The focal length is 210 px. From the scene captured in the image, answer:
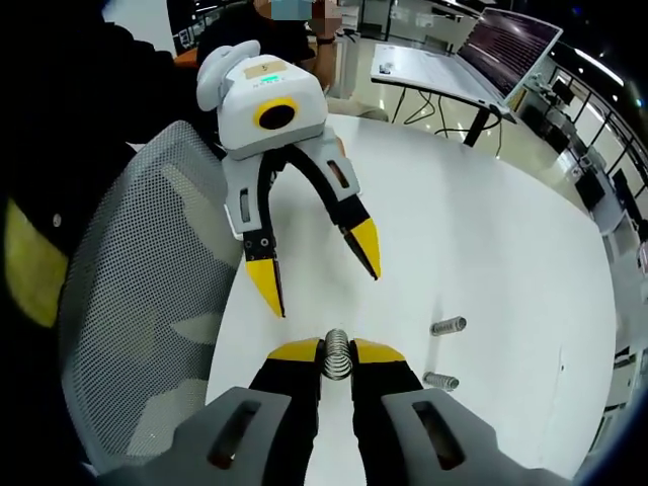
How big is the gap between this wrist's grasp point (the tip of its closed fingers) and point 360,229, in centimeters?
8.7

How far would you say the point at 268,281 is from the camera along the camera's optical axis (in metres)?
0.152

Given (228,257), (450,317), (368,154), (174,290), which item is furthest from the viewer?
(368,154)

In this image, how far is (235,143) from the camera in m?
0.108

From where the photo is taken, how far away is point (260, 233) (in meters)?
0.150

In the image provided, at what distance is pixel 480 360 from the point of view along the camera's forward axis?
201mm

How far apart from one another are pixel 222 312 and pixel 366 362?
0.250 meters

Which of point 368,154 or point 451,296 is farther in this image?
point 368,154

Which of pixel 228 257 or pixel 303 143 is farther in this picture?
pixel 228 257

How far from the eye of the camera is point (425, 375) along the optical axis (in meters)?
0.199

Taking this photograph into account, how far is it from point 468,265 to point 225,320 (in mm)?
329

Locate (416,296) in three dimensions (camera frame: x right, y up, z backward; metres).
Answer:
(0.103, -0.059, -0.242)

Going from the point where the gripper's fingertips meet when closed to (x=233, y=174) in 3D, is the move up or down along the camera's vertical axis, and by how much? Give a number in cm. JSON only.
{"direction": "up", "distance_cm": 11.6}

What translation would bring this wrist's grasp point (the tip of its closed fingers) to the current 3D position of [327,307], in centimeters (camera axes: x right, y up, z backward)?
(-0.9, -0.6, -11.0)

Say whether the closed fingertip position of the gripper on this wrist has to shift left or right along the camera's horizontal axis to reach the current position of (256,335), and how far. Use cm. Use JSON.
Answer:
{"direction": "left", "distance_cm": 8.9}

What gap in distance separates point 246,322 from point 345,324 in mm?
114

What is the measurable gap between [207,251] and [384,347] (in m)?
0.230

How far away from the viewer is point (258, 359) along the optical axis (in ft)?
0.676

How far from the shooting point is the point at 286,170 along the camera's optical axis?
0.329 metres

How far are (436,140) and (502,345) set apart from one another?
415 millimetres

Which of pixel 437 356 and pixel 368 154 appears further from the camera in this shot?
pixel 368 154

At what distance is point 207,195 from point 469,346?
1.230 feet

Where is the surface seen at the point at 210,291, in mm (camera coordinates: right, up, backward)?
(-157, -56, -241)

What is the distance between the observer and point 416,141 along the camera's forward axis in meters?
0.378

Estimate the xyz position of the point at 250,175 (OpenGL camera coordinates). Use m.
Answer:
(-0.060, 0.053, -0.144)

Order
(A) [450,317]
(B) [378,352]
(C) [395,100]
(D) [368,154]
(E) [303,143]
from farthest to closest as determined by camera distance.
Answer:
(C) [395,100], (D) [368,154], (A) [450,317], (E) [303,143], (B) [378,352]

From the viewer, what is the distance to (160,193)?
16.8 cm
